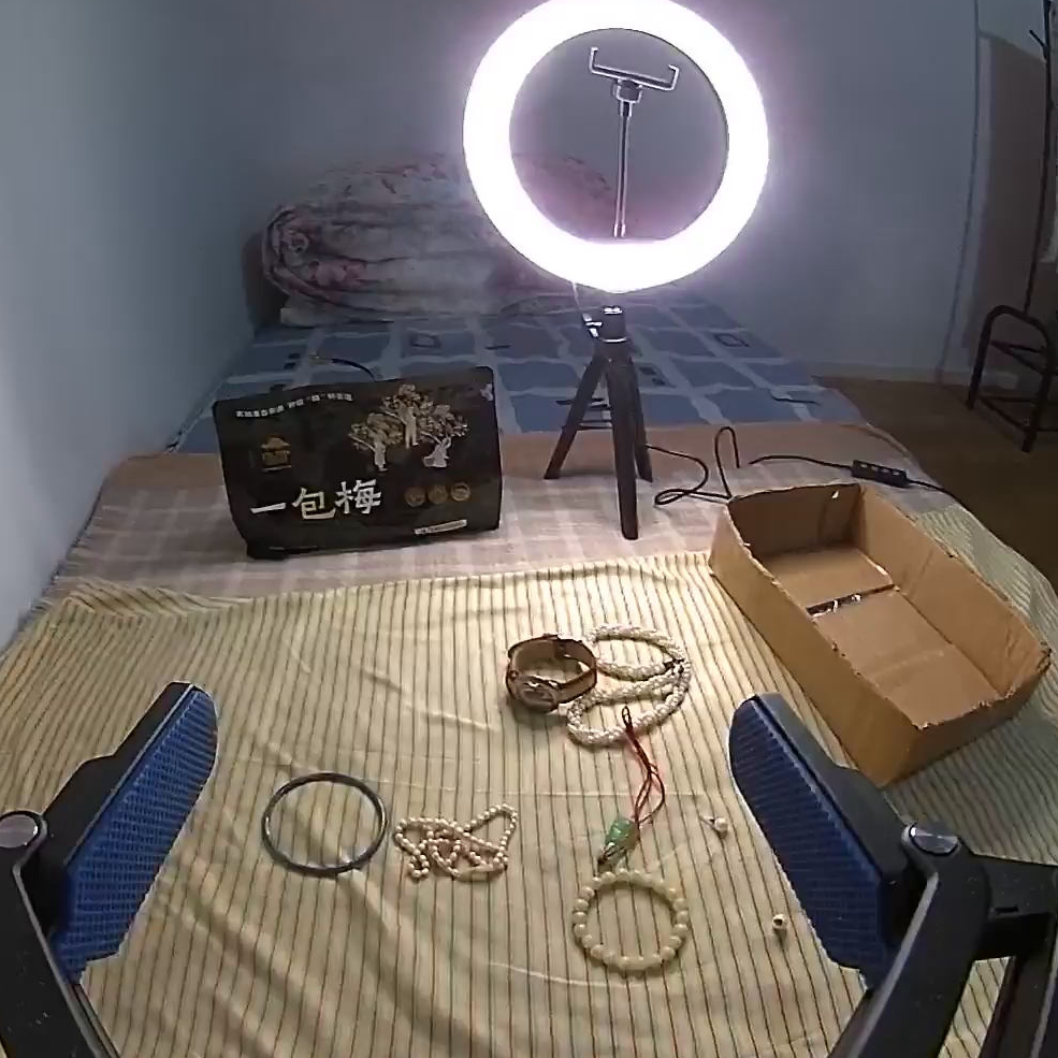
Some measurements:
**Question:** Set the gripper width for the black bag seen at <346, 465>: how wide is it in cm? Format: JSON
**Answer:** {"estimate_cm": 14.2}

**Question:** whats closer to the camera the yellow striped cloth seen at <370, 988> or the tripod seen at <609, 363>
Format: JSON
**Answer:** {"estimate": "yellow striped cloth"}

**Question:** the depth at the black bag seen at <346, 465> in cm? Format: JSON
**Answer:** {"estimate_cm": 55.2}

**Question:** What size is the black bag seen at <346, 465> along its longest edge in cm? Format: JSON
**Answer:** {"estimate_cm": 23.6}

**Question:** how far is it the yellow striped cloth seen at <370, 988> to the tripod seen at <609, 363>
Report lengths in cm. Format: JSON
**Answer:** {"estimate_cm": 50.8}

